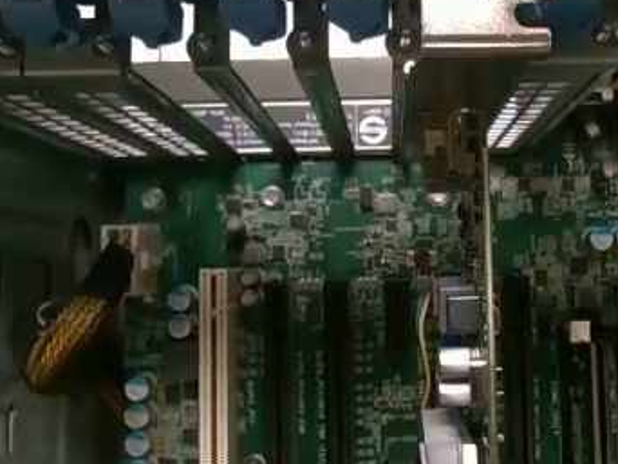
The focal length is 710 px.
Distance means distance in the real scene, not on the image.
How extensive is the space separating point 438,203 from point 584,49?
114 mm

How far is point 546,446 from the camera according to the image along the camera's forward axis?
23.7cm

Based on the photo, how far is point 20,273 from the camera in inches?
8.12

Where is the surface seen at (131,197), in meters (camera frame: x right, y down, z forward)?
(-0.062, -0.012, 0.260)

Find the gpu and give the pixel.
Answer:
(488,316)

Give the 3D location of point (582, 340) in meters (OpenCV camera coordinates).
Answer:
(0.088, 0.035, 0.219)

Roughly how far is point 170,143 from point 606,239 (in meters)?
0.147

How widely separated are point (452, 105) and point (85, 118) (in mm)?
96

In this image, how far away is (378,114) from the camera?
250 millimetres

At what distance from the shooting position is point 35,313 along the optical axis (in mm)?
214

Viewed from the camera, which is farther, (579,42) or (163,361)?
(163,361)

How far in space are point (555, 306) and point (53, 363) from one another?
6.23 inches

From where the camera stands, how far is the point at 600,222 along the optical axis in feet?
0.788

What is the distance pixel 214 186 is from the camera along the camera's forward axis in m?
0.257

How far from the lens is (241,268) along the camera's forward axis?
0.253m

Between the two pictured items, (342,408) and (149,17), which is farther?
(342,408)

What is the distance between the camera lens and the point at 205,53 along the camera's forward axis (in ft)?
0.484
